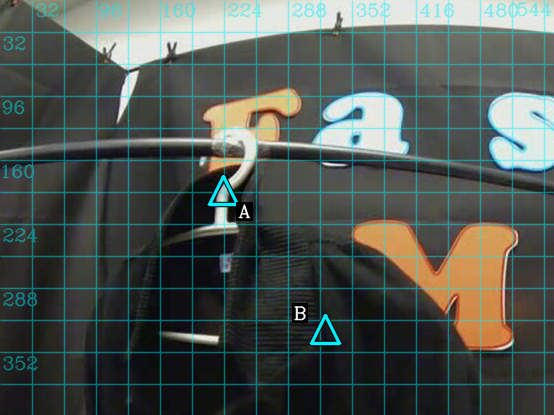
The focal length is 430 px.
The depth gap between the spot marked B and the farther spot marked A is 10.1 centimeters.
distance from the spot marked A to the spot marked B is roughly 16.7 centimeters
